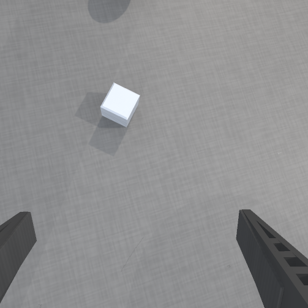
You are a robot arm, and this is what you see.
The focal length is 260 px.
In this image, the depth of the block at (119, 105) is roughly 22cm.
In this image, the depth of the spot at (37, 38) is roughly 25cm.
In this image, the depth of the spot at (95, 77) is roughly 25cm.
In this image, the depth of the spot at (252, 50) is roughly 28cm.
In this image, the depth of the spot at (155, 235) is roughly 23cm.
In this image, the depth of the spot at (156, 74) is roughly 26cm.
